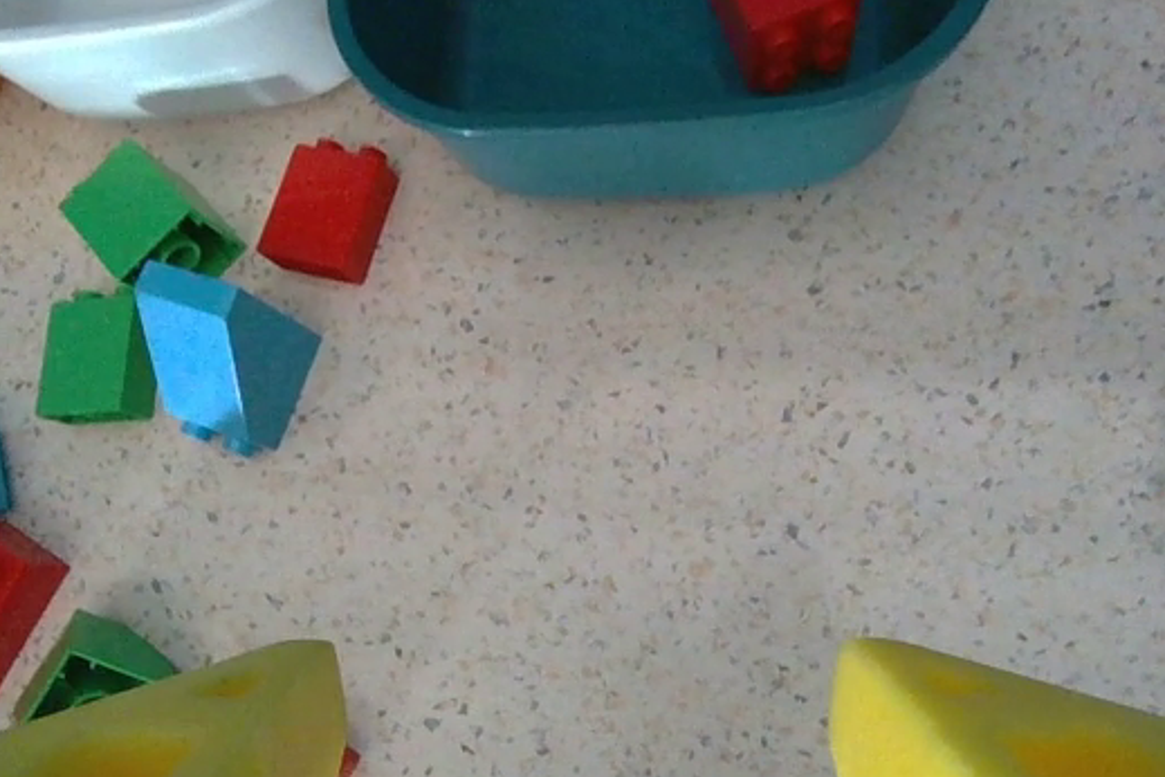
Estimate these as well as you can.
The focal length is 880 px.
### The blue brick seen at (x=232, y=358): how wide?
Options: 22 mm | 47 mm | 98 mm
47 mm

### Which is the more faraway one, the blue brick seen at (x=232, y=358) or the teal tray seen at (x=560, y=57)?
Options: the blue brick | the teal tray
the teal tray

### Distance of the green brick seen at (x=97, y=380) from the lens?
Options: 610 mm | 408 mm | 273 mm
273 mm

